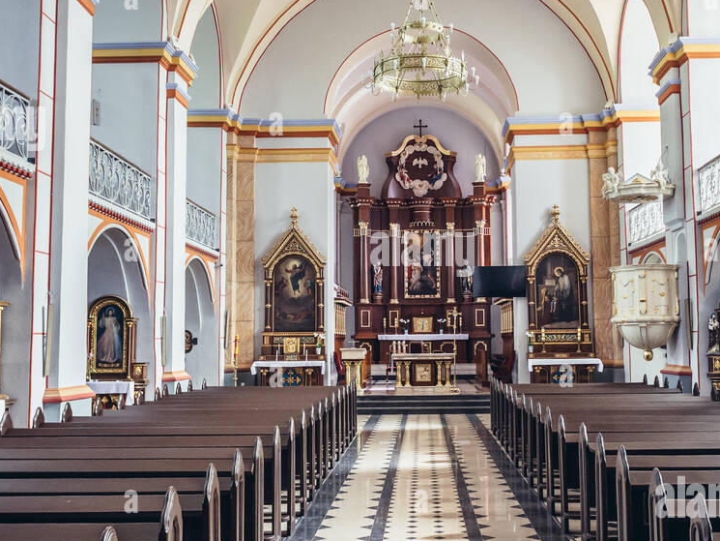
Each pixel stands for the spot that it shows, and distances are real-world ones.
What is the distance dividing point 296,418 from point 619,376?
33.7ft

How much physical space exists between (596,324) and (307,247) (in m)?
6.29

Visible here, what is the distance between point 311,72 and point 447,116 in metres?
8.76

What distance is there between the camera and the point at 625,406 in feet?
25.6

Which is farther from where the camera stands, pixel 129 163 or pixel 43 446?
pixel 129 163

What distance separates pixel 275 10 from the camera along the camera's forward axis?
1631 cm

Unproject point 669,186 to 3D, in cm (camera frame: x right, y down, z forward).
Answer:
(484, -131, 1220)

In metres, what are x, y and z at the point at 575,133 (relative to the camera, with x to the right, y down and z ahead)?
(4.61, -2.92, 16.85)

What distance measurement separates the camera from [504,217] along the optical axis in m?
24.2

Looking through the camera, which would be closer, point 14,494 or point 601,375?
point 14,494

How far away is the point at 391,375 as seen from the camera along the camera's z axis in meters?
22.3

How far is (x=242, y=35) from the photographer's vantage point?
52.0 ft

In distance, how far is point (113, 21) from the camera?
1198 centimetres

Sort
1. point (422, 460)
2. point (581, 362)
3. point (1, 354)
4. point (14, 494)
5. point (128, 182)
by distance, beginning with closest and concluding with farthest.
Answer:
1. point (14, 494)
2. point (1, 354)
3. point (422, 460)
4. point (128, 182)
5. point (581, 362)

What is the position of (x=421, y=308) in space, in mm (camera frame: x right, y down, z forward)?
(1843, 1118, 23467)

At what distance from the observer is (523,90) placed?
17.1 m

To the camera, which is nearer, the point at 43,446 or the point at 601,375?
the point at 43,446

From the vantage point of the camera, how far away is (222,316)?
15902mm

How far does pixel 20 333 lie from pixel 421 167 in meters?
17.7

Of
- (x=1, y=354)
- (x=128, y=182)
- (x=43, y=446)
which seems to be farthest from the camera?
(x=128, y=182)

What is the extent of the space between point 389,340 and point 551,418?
15345 mm

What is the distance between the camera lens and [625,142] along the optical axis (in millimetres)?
15718

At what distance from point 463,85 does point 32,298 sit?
318 inches
